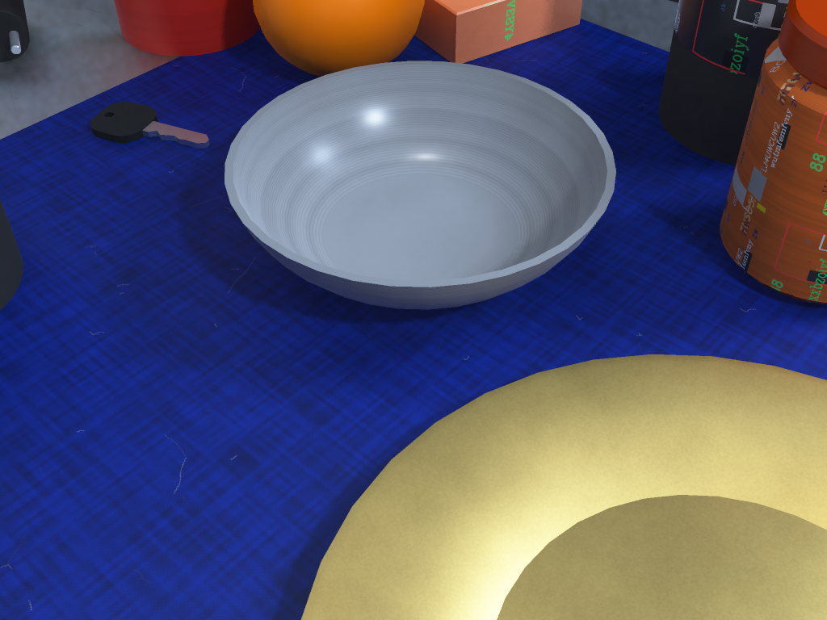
Does the camera see the spot at pixel (653,471) at a greater distance than the key located at (140,125)? Answer yes or no.
No
camera to the bowl located at (420,182) distance pls
(Unit: mm)
Roughly 386 millimeters.
I'd like the distance from the camera to the spot at pixel (222,154). (Unit: mm)
About 408 millimeters.
Who's closer to the camera, the spot at pixel (672,10) or the spot at pixel (700,36)?
That's the spot at pixel (700,36).
Answer this for the image: the spot at pixel (797,421) closer to the camera than the spot at pixel (400,330)? Answer yes or no.
Yes
